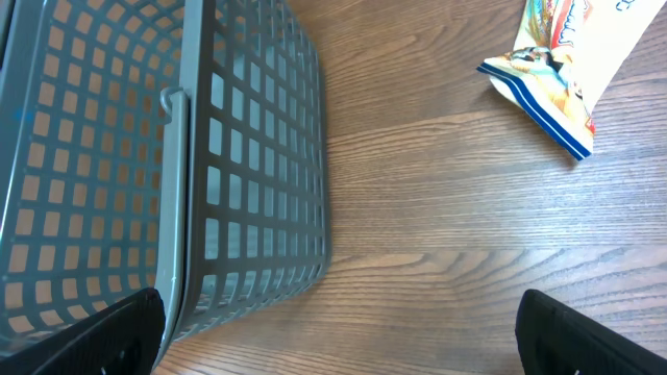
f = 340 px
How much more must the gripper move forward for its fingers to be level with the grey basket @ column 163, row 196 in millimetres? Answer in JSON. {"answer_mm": 99}
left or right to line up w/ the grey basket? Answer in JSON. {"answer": "left"}
